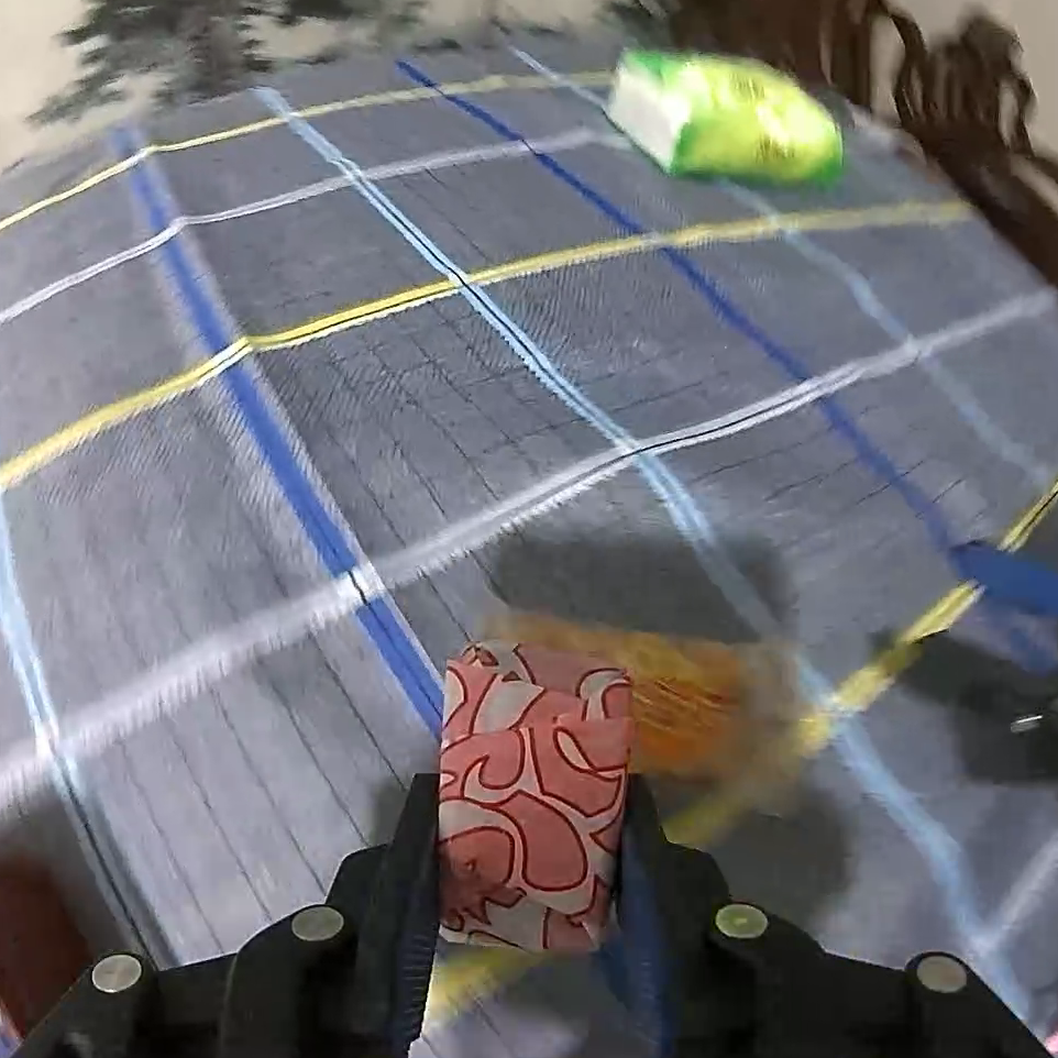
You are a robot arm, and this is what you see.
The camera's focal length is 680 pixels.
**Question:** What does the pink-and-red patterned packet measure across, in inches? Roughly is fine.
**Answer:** 1

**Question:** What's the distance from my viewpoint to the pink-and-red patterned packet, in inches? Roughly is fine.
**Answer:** 4

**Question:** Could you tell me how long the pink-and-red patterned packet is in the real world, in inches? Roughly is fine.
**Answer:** 2

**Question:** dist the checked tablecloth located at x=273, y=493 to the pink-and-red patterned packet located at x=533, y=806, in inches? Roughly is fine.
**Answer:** 6

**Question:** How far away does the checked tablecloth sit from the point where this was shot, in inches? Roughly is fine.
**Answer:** 8

